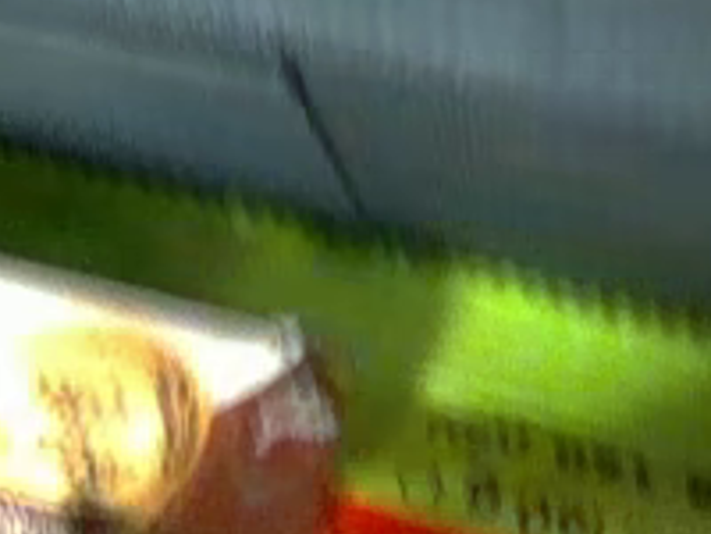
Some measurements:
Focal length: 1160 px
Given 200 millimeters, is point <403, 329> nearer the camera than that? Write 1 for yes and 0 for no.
1
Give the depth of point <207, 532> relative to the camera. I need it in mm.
92
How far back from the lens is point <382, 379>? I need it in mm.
119
